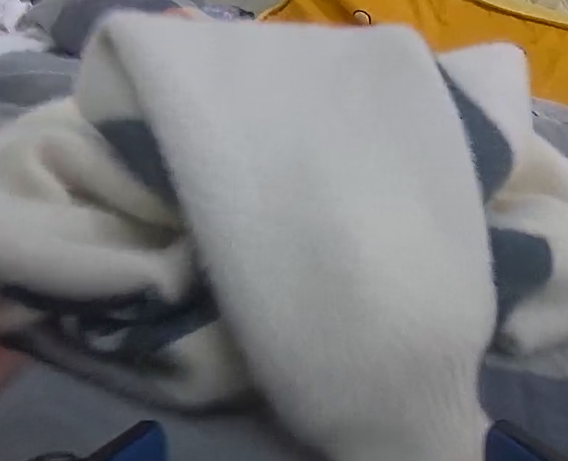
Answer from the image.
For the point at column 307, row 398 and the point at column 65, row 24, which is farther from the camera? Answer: the point at column 65, row 24
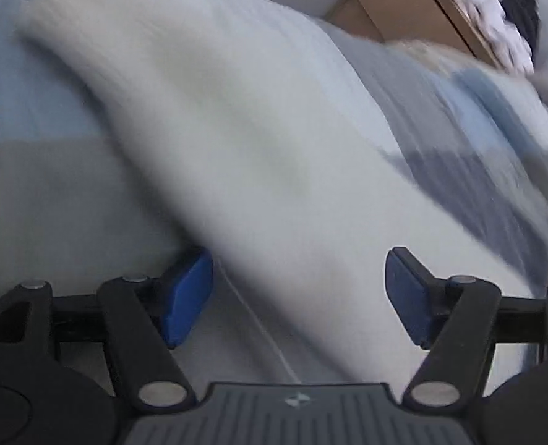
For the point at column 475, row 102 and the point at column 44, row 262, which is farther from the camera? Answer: the point at column 475, row 102
